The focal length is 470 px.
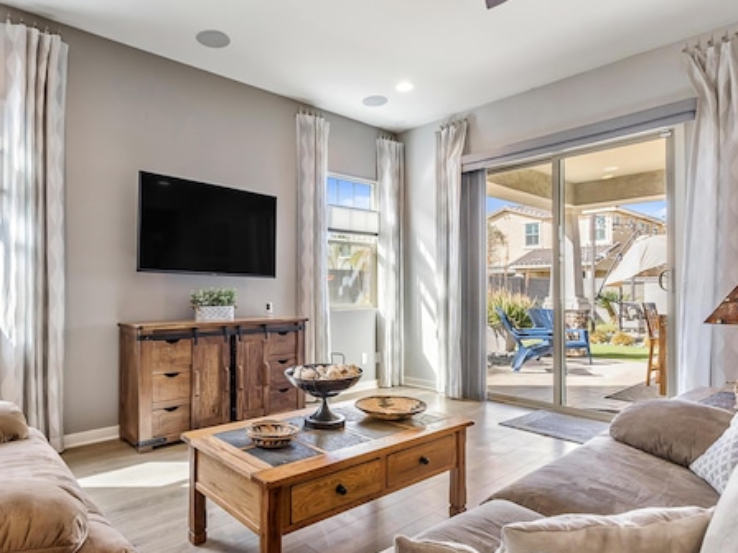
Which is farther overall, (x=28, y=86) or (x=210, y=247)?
(x=210, y=247)

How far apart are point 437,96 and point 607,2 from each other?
5.41 ft

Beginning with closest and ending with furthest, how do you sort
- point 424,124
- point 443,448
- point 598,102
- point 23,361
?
1. point 443,448
2. point 23,361
3. point 598,102
4. point 424,124

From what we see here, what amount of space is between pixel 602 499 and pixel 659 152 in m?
3.47

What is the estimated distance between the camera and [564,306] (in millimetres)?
4628

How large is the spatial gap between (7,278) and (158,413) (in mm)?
1314

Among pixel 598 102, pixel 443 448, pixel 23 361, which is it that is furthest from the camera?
pixel 598 102

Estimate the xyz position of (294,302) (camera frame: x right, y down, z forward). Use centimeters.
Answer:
(-75, 25, 456)

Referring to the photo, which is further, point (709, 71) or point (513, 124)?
point (513, 124)

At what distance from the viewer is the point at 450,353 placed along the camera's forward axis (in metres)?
5.08

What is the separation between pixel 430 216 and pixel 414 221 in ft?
0.79

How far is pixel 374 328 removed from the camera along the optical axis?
216 inches

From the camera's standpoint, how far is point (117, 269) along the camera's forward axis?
11.0 ft

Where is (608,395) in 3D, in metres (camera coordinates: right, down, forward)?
(2.07, 1.06, 4.47)

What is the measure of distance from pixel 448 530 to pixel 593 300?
3.72 meters

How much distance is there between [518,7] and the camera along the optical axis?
330 centimetres

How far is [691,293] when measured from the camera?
3.76 m

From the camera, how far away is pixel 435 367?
5331 millimetres

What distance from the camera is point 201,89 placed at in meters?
3.89

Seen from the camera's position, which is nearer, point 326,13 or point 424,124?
point 326,13

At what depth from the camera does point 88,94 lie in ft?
10.5

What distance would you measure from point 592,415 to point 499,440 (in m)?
1.17

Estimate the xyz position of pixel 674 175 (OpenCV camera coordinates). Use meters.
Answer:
(2.32, -0.78, 4.05)
